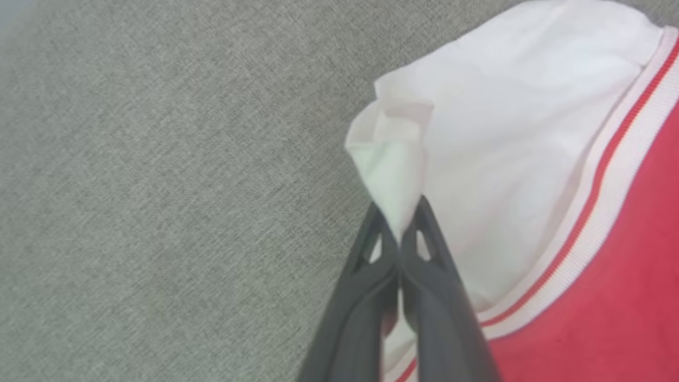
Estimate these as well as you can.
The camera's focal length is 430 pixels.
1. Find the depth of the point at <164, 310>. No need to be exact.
approx. 0.18m
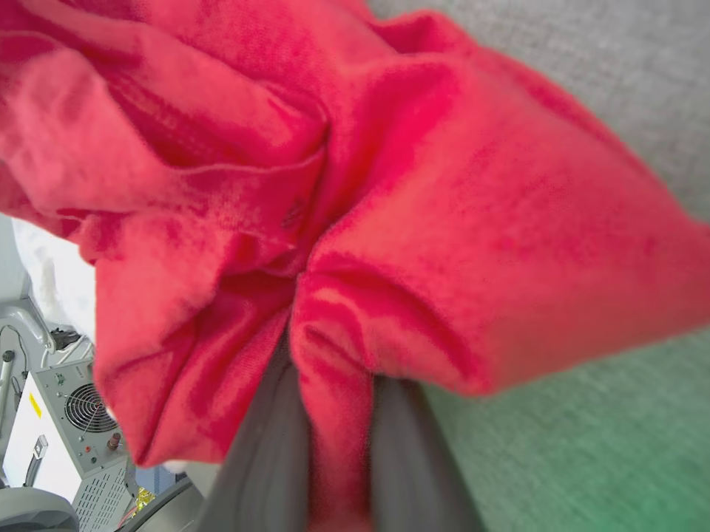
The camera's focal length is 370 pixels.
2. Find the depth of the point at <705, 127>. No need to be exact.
approx. 0.05m
